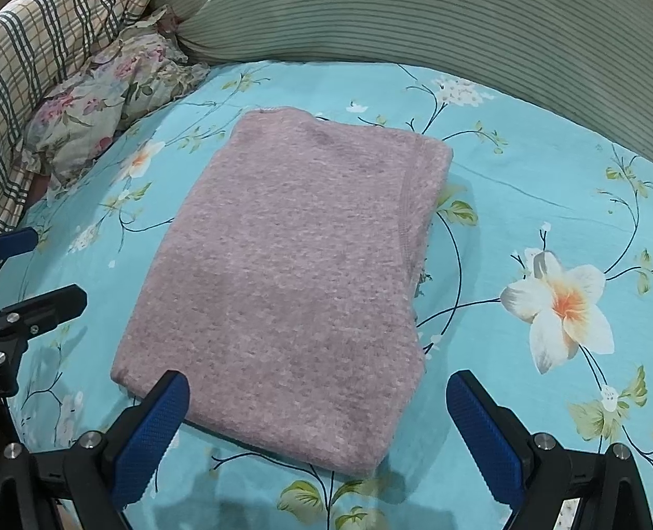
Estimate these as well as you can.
I want to know how far the spot at <90, 447> is from the camera.
=> 5.3cm.
I'd like the distance from the camera to the spot at <228, 199>.
=> 26.1cm.
Is the spot at <393, 296> out past 40cm from the camera?
=> No.
Is the distance from the camera to the spot at <173, 526> greater than the distance to the spot at <72, 426>?
=> No.
please estimate depth for the spot at <229, 484>
=> 17.4cm.
At what distance from the camera does the spot at <277, 431> appear?
=> 17.0cm.
